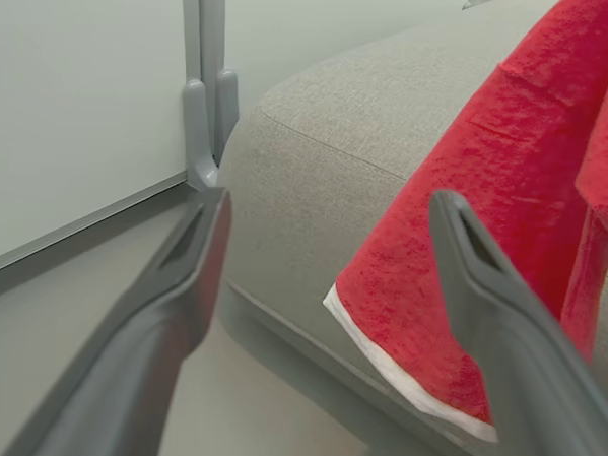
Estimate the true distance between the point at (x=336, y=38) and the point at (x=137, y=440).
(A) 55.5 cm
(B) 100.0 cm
B

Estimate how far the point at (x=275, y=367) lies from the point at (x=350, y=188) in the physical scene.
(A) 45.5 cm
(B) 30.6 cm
B

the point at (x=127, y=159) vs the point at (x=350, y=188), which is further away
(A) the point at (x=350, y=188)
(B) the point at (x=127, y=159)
B

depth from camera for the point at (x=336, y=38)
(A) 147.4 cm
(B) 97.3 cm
B

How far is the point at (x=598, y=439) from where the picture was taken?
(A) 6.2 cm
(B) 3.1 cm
A

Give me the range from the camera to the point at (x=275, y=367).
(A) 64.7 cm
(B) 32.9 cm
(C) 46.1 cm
A

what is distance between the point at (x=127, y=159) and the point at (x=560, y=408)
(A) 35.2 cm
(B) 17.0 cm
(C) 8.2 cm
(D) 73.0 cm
D

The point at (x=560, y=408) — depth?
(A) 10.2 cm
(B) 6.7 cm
B

